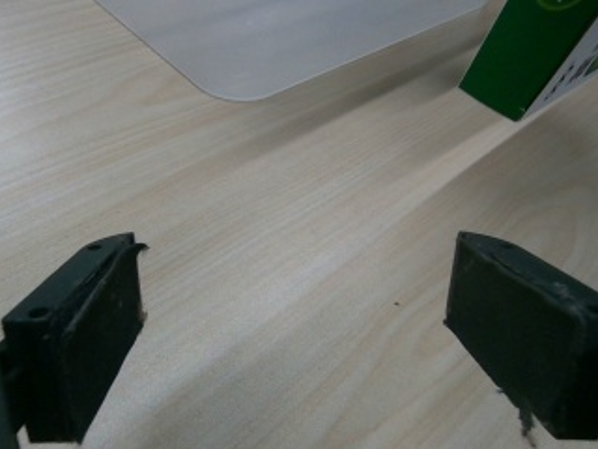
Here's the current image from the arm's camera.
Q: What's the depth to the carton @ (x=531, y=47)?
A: I'd say 14.7 centimetres.
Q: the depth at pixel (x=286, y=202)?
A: That's 19.0 centimetres.
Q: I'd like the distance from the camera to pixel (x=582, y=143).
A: 27.0 centimetres or so.
